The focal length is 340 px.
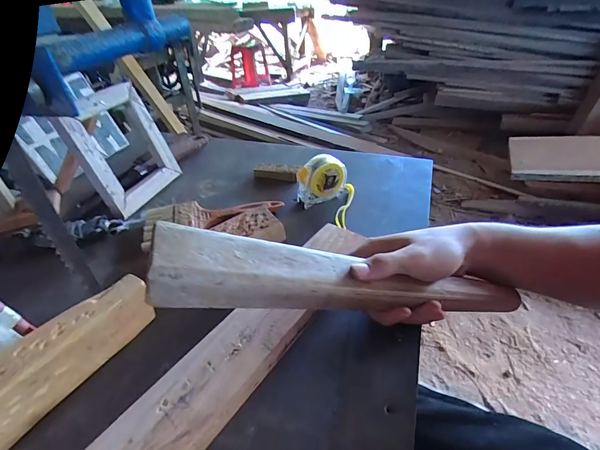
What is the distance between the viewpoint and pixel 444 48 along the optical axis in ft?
5.839

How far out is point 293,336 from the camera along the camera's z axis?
0.311 m

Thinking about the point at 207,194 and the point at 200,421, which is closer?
the point at 200,421

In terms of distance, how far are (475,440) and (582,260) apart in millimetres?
224

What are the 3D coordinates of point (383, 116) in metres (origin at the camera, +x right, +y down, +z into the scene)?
(0.575, -0.749, 2.360)

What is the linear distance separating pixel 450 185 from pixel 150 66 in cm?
168.3

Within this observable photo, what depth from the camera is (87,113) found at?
0.455 metres

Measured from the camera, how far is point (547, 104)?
1.812m

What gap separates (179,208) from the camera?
1.587 ft

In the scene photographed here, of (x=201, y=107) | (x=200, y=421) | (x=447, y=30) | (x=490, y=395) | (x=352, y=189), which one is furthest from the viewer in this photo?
(x=201, y=107)

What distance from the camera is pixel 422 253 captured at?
292 mm

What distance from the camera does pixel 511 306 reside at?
1.172 ft

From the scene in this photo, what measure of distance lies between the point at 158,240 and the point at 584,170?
5.225ft

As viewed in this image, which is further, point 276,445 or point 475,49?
point 475,49

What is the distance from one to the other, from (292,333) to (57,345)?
191 millimetres

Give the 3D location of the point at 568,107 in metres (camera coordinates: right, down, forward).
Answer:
(1.404, -0.617, 1.793)

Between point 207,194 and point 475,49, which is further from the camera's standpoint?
point 475,49

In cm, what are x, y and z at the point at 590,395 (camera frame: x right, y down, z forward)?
(82.4, 48.4, 97.2)

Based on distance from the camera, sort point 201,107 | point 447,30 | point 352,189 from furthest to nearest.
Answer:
point 201,107 > point 447,30 > point 352,189

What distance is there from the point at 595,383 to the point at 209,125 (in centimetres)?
230.3

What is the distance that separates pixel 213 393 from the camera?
0.866 feet

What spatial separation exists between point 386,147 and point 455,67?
0.570 meters

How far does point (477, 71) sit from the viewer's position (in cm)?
177.6
